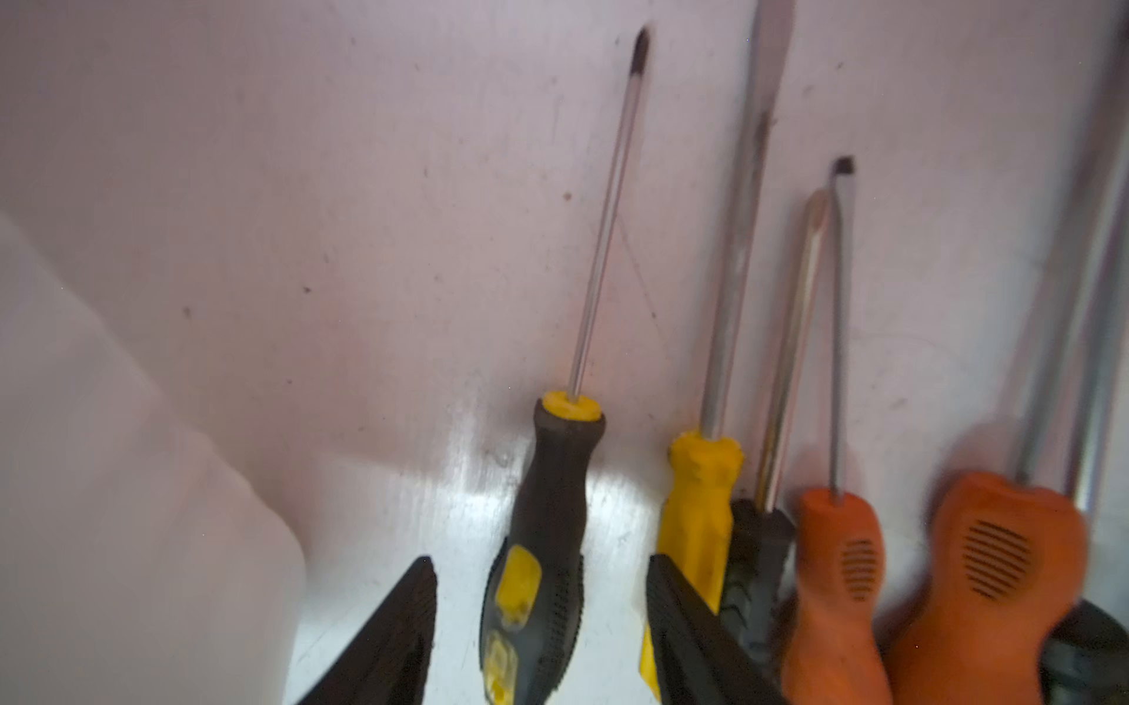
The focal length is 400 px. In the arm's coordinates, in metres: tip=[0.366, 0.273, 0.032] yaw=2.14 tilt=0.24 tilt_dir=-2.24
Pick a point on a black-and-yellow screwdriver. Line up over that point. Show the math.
Black-and-yellow screwdriver: pixel (546, 536)
Where the gripper would land: (552, 577)
Gap right in the image ≈ -0.001 m
Gap up in the image ≈ 0.011 m
Image right, in the arm's axes = (cos(yaw), sin(yaw)) = (cos(2.14), sin(2.14)) = (-0.539, 0.842)
Image up, in the arm's axes = (-sin(yaw), cos(yaw)) = (-0.842, -0.539)
Move = gap right × image right + gap up × image up = -0.001 × (-0.539, 0.842) + 0.011 × (-0.842, -0.539) = (-0.009, -0.007) m
New position = tip + move = (0.366, 0.273) + (-0.009, -0.007) = (0.357, 0.266) m
Length of the move = √((-0.009)² + (-0.007)²) = 0.011 m
Lined up before the move (within 0.02 m)? 0.011 < 0.02, so yes
